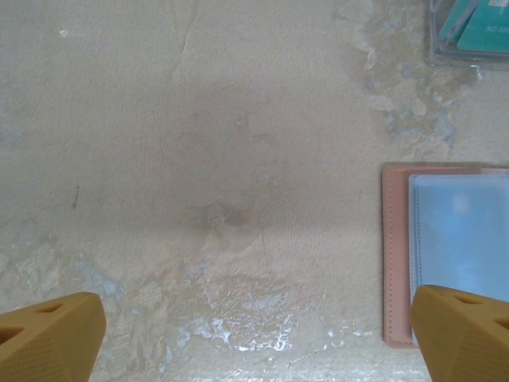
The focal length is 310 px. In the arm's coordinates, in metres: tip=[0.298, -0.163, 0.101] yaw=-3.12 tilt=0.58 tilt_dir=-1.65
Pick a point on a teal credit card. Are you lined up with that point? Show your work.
Teal credit card: pixel (487, 31)
Going straight down, the gripper lands at: (243, 266)
Gap right in the image ≈ 0.136 m
Gap up in the image ≈ 0.132 m
Image right, in the arm's axes = (cos(yaw), sin(yaw)) = (cos(-3.12), sin(-3.12)) = (-1.000, -0.022)
Image up, in the arm's axes = (-sin(yaw), cos(yaw)) = (0.022, -1.000)
Move = gap right × image right + gap up × image up = 0.136 × (-1.000, -0.022) + 0.132 × (0.022, -1.000) = (-0.133, -0.135) m
Target = tip + move = (0.298, -0.163) + (-0.133, -0.135) = (0.165, -0.298) m
Distance to move = √((-0.133)² + (-0.135)²) = 0.190 m
Lined up (within 0.02 m)? 0.190 ≥ 0.02, so no
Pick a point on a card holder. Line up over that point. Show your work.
Card holder: pixel (458, 212)
Going straight down, the gripper lands at: (243, 266)
Gap right in the image ≈ 0.123 m
Gap up in the image ≈ 0.030 m
Image right, in the arm's axes = (cos(yaw), sin(yaw)) = (cos(-3.12), sin(-3.12)) = (-1.000, -0.022)
Image up, in the arm's axes = (-sin(yaw), cos(yaw)) = (0.022, -1.000)
Move = gap right × image right + gap up × image up = 0.123 × (-1.000, -0.022) + 0.030 × (0.022, -1.000) = (-0.122, -0.033) m
Target = tip + move = (0.298, -0.163) + (-0.122, -0.033) = (0.176, -0.196) m
Distance to move = √((-0.122)² + (-0.033)²) = 0.126 m
Already lined up (within 0.02 m)? 0.126 ≥ 0.02, so no
